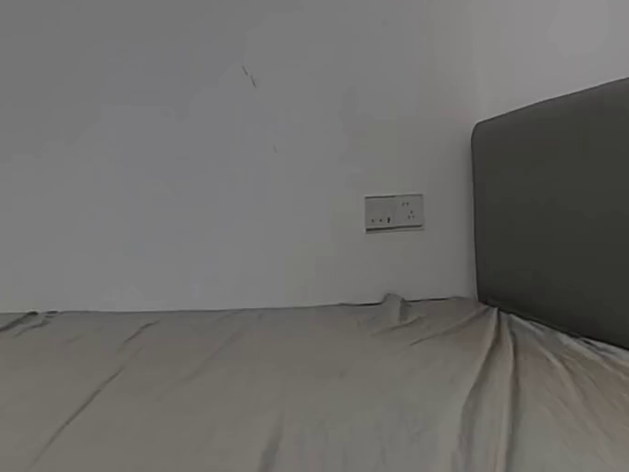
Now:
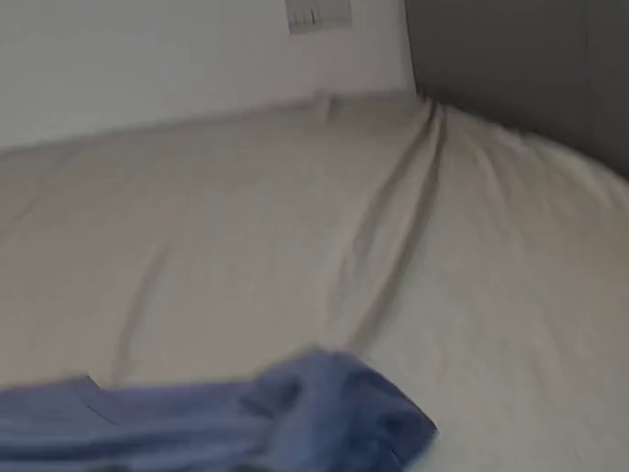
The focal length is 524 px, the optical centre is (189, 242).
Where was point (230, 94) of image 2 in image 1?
[303, 289]
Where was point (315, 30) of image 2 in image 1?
[389, 232]
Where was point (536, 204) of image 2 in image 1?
[611, 403]
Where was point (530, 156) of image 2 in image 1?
[597, 359]
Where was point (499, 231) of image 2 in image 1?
[584, 428]
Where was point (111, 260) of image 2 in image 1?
[219, 440]
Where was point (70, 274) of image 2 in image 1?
[179, 449]
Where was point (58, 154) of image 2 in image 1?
[134, 324]
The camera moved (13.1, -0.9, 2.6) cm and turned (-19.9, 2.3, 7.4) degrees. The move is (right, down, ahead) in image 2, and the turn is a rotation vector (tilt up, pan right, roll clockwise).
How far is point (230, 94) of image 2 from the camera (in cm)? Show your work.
Match in image 1: (303, 289)
Lens distortion: small
With the camera's turn undone = (303, 289) rotated by (19.9, -2.3, -7.4) degrees = (278, 90)
Parallax in x = 278 - 230 = 48 px
Pixels from centre = 278 - 189 = 89 px
Depth = (focal length * move right - pixels from centre * move ahead) / parallax = (524 * 13.1 - 89 * 2.6) / 48 = (6864.4 - 231.4) / 48 = 6633 / 48 = 138.2 cm
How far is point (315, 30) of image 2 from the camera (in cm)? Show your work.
Match in image 1: (389, 232)
Lens distortion: too large to triangulate
Estimated depth ≈ 130.7 cm
